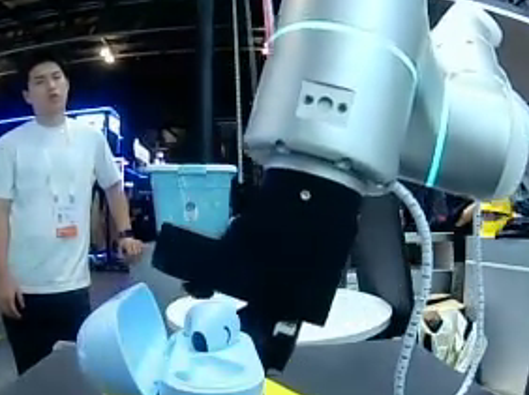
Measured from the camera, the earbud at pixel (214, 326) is 10cm away.
